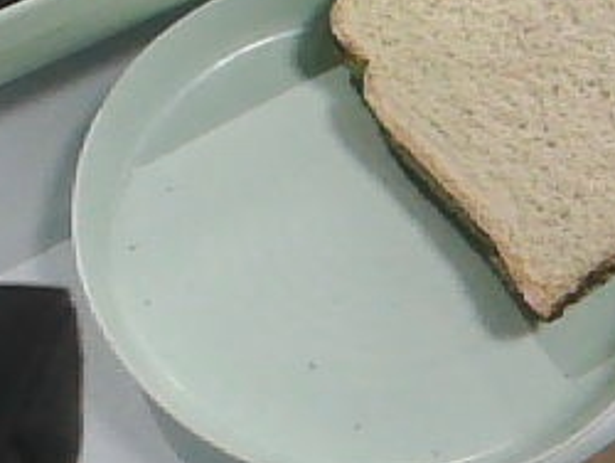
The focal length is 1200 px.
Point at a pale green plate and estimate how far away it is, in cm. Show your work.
Position in the image: (252, 309)
Edges: (122, 81), (581, 450)
Apparent size = √((581 − 122)² + (450 − 81)²) = 589 px
Actual size ≈ 17.9 cm
Distance = focal length × actual size ÷ apparent size = 1200 × 17.9 ÷ 589 = 36.5 cm
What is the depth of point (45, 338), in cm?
10.2
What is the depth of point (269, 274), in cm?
36.9
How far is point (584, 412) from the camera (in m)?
0.347
